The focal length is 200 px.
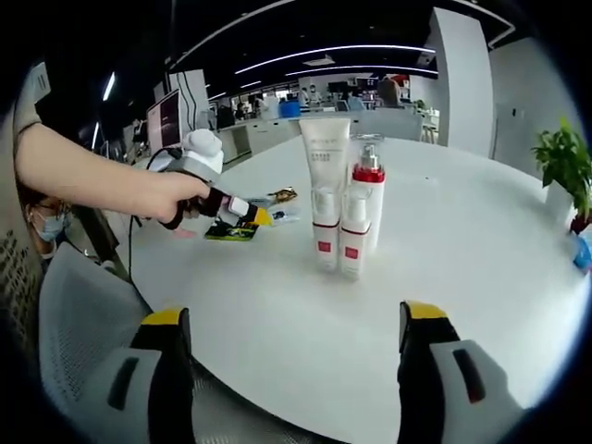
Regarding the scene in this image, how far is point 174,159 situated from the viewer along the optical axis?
0.773ft

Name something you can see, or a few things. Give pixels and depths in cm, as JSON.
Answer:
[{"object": "red-collared pump bottle", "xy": [376, 208], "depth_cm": 22.0}, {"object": "white tube", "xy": [326, 150], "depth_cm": 21.6}, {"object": "tabletop", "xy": [444, 250], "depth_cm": 24.2}]

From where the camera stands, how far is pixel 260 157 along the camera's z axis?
31.85 inches

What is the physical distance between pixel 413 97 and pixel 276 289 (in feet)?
17.459

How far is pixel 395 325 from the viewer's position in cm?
17.2

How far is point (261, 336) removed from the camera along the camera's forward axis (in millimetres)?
188

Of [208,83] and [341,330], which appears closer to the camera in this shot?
[341,330]

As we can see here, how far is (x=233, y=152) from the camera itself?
11.349 feet

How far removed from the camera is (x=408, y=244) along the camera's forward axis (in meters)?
0.270

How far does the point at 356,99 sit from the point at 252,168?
312.3 cm

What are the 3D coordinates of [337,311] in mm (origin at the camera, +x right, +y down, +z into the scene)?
(49, 104, 204)

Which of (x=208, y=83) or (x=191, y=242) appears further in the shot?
(x=208, y=83)

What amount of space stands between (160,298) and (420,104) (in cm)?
527.8

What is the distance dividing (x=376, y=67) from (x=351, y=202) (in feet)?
17.976

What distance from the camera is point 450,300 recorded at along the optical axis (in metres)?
0.172

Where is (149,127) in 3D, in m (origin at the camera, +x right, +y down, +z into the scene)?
(-0.651, -0.421, 0.614)

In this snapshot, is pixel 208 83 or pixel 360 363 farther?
pixel 208 83

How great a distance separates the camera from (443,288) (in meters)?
0.190
